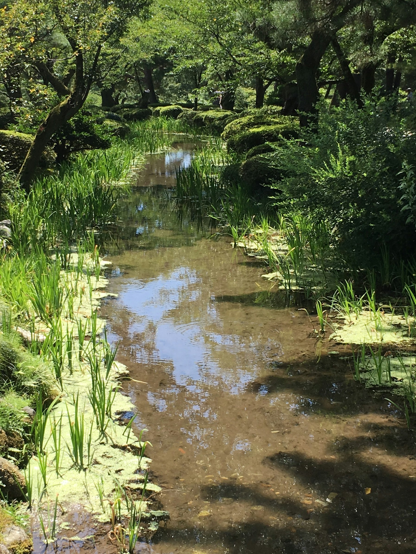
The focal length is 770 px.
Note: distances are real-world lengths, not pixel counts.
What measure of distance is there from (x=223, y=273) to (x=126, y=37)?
594 inches

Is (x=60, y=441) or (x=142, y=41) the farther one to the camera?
(x=142, y=41)

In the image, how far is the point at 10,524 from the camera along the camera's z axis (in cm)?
359

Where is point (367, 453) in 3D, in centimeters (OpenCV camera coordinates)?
(96, 107, 465)

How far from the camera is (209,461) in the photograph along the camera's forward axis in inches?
181

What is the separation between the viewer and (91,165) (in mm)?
15246

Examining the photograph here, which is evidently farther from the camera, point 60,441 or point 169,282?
point 169,282

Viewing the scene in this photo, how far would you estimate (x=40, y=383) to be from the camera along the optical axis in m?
5.18

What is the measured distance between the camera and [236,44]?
19.8 meters

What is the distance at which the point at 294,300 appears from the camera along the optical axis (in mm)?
8073

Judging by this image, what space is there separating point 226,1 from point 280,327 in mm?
12219

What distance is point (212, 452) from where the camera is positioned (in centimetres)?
471

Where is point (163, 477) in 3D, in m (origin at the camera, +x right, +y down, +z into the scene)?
(-0.26, 1.15, 4.39)

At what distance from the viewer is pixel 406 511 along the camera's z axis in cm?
397

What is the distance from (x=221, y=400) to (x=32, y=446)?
1473 mm

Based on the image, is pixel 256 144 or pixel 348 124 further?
pixel 256 144

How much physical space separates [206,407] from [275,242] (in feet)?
18.0

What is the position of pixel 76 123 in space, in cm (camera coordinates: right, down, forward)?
(-348, -404, 2011)

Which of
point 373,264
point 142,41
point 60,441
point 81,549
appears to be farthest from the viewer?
point 142,41

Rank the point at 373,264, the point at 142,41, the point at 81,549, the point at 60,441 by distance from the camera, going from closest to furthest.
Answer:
the point at 81,549 < the point at 60,441 < the point at 373,264 < the point at 142,41

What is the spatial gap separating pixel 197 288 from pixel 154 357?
2.36m

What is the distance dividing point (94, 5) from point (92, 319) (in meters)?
8.83

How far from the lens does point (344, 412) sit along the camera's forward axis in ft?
17.3
